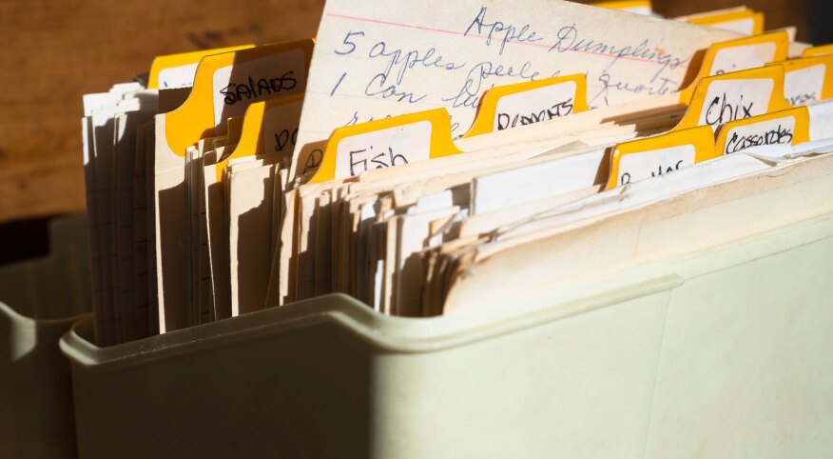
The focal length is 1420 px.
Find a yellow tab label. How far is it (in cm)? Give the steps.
Position in the image: (237, 89)
Opposite edges: (164, 132), (311, 43)
Span in pixels = sqrt((311 - 164)**2 + (132 - 43)**2) = 172 px
True span ~ 4.0 cm
Distance = focal length * true span / span in pixels = 1420 * 4.0 / 172 = 33.0 cm
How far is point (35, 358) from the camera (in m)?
0.353
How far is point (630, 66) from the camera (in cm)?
35.7
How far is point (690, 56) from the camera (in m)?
0.368
